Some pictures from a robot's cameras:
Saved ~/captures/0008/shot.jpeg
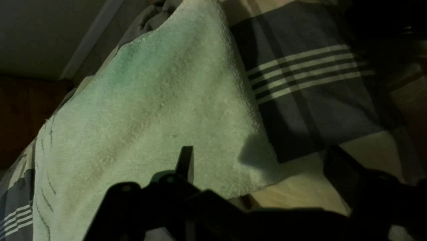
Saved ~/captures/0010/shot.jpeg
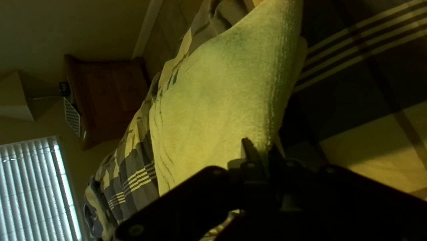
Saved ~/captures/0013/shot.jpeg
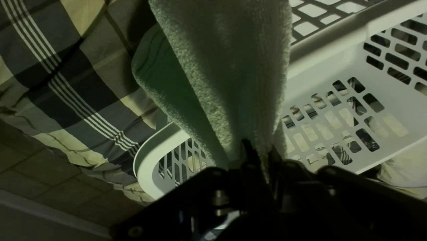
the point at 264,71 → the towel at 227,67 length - 2.7 centimeters
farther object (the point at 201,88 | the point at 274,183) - The point at 201,88
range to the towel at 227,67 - 16.7 centimeters
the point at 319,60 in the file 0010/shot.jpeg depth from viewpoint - 27.1 centimeters
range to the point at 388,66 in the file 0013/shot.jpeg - 57.7 centimeters
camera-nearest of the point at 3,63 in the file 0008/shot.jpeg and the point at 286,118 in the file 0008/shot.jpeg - The point at 286,118 in the file 0008/shot.jpeg
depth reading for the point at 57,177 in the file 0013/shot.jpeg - 161.5 centimeters
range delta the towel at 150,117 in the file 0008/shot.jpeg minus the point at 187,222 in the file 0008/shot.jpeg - 13.3 centimeters
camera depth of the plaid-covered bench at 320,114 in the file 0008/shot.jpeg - 23.5 centimeters
